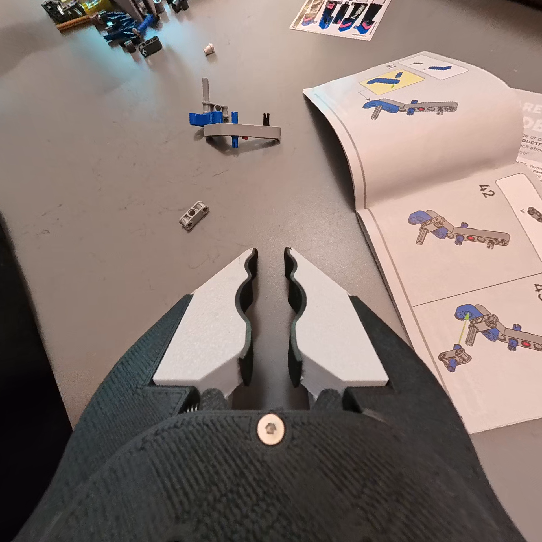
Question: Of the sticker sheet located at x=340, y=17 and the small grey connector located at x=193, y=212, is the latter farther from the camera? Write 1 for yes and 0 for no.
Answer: 0

